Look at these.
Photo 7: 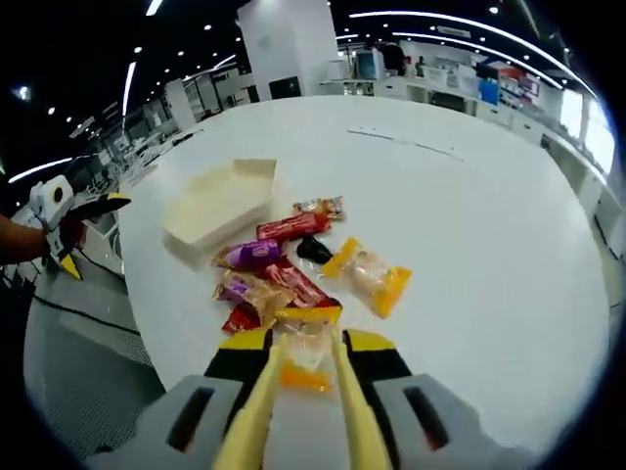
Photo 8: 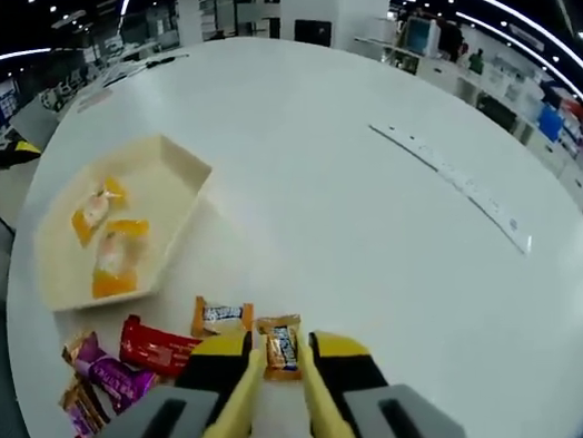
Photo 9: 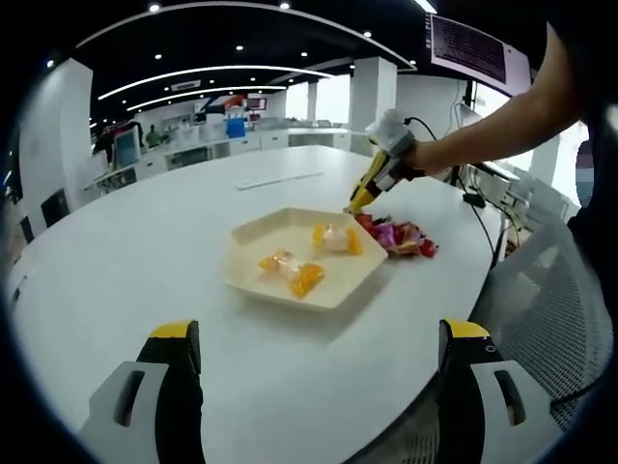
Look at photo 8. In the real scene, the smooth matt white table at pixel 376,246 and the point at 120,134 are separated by 0.434 metres, point to point.
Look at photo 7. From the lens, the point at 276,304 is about 0.163 metres away.
